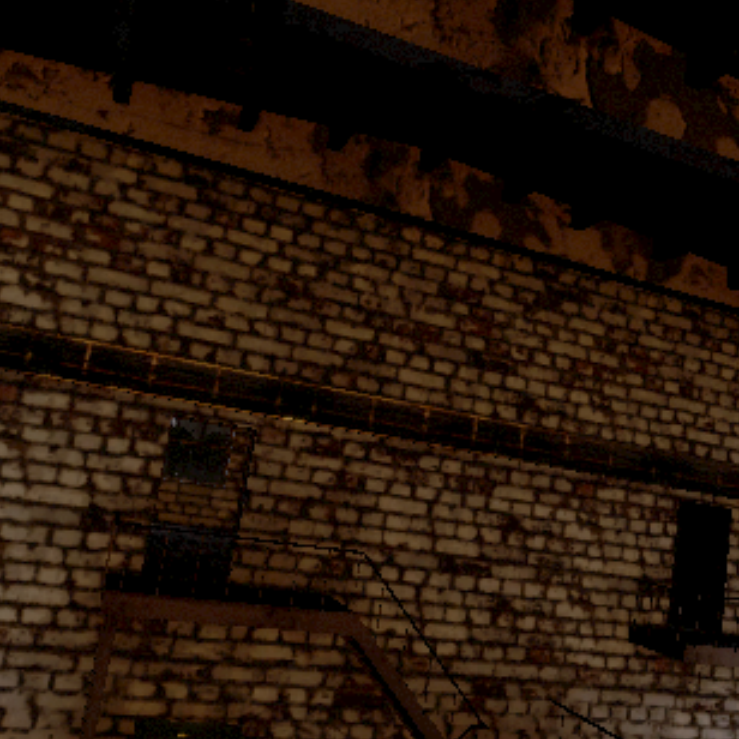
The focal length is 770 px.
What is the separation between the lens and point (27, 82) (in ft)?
34.0

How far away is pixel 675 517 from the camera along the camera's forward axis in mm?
13369

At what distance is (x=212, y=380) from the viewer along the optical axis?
11046mm

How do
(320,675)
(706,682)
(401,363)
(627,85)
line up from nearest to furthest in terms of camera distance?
1. (627,85)
2. (320,675)
3. (401,363)
4. (706,682)

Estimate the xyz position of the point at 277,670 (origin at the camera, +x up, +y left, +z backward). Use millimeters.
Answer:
(-4280, 1277, -11013)

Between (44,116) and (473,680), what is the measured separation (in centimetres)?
1028

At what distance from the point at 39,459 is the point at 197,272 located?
331 cm

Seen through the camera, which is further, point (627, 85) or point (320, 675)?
point (320, 675)

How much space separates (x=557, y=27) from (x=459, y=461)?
21.7 ft

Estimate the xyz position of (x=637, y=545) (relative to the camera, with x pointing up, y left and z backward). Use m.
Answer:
(-3.04, -4.66, -13.06)

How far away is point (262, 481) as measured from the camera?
36.8 ft

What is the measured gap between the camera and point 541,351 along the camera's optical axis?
12.8 m

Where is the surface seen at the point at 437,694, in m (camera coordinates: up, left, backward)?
(-4.96, -1.08, -11.71)

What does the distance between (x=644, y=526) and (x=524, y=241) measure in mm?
5375

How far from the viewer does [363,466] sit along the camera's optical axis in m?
11.7

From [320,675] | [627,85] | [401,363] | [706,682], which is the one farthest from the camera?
[706,682]

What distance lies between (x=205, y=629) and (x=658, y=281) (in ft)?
30.6

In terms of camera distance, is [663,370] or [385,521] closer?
[385,521]

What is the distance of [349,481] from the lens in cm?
1161

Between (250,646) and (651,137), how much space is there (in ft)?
27.7

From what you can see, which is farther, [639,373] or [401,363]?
[639,373]

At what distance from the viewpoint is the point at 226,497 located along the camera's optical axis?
20.2 m

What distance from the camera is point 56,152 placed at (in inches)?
424
